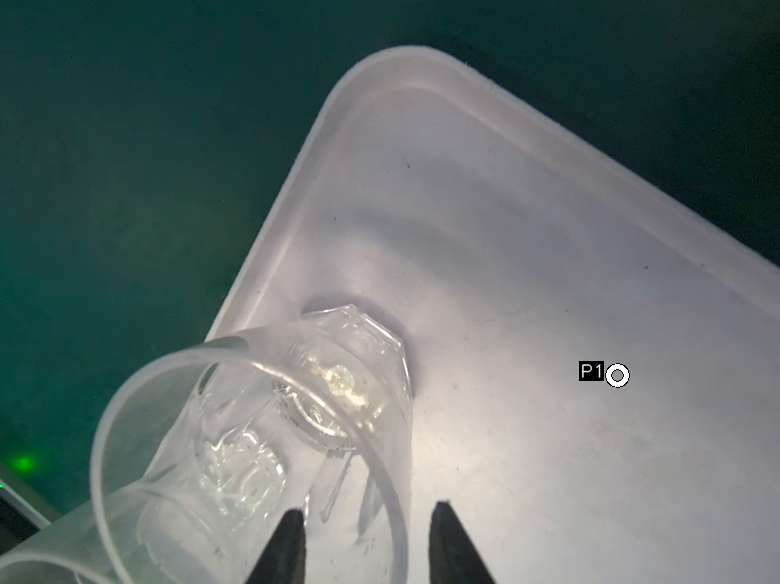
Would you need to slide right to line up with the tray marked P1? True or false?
True.

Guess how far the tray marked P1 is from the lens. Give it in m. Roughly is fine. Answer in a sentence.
The range from the camera to the tray marked P1 is 0.15 metres.

